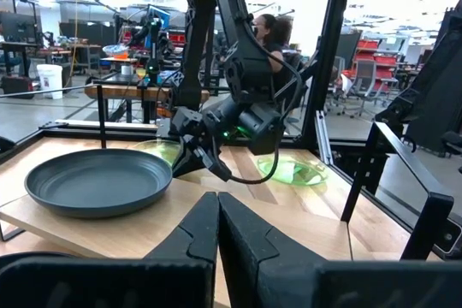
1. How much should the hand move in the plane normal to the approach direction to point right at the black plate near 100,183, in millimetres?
Left 155 mm; down 128 mm
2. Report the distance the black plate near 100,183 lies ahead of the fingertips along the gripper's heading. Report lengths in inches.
11.3 in
